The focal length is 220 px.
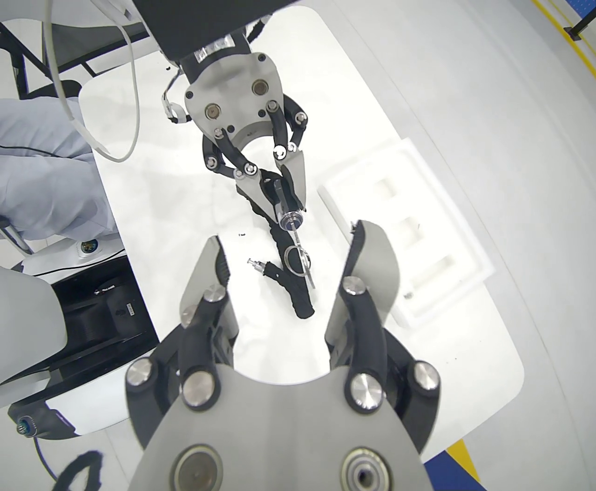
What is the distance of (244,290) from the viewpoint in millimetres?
409

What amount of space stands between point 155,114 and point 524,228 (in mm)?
1661

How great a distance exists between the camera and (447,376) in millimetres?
398

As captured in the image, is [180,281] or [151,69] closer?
[180,281]

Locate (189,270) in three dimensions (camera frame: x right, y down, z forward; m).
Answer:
(-0.189, 0.062, 0.410)

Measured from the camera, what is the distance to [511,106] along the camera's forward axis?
1237 mm

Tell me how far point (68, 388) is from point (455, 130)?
1954 millimetres

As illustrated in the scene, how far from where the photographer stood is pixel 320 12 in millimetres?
1271

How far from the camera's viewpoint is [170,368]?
70 millimetres

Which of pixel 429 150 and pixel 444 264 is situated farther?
pixel 429 150

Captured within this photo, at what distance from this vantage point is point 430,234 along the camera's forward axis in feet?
1.342

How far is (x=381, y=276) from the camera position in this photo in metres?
0.081

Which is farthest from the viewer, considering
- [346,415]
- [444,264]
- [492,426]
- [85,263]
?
[492,426]

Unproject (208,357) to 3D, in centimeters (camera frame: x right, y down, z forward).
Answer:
(-2.4, 3.5, 6.3)

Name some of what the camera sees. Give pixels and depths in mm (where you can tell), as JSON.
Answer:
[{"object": "black cable", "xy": [295, 288]}, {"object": "white table", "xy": [382, 122], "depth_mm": 477}]

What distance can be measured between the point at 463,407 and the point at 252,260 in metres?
0.488

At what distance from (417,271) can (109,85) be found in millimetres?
753

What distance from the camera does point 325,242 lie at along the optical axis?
43.1 cm
